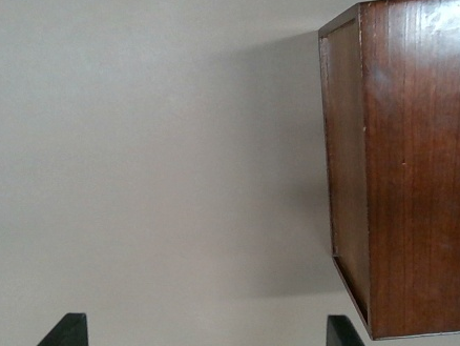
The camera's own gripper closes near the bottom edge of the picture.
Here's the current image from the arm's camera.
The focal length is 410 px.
Prompt: The block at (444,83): how far in front of the fingers, along the direction the hand points? [centimetres]
Response: 22.3

Prompt: Where is the block left-right relative to the gripper fingers, and how far? [centimetres]
Response: 20.7 right

Prompt: Identify whether the end effector should move up or down in the wrist image to point at the block.
Response: up

